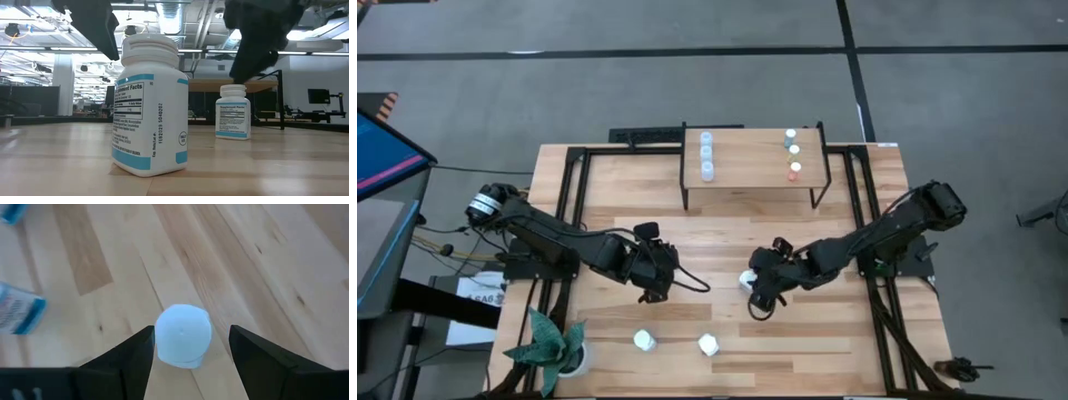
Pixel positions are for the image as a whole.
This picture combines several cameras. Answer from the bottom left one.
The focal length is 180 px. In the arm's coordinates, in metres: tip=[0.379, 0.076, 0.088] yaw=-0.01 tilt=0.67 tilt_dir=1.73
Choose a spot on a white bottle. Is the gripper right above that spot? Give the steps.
White bottle: at (183, 335)
Spot straight below the gripper: (194, 335)
Gap right in the picture ≈ -0.007 m
Gap up in the picture ≈ 0.001 m
Picture right, in the arm's axes = (cos(yaw), sin(yaw)) = (cos(-0.01), sin(-0.01)) = (1.000, -0.010)
Picture up, in the arm's axes = (-sin(yaw), cos(yaw)) = (0.010, 1.000)
Move = gap right × picture right + gap up × picture up = -0.007 × (1.000, -0.010) + 0.001 × (0.010, 1.000) = (-0.007, 0.001) m
Target = tip + move = (0.379, 0.076) + (-0.007, 0.001) = (0.372, 0.077) m
Distance to move = √((-0.007)² + 0.001²) = 0.007 m
Lined up (within 0.02 m)? 0.007 < 0.02, so yes
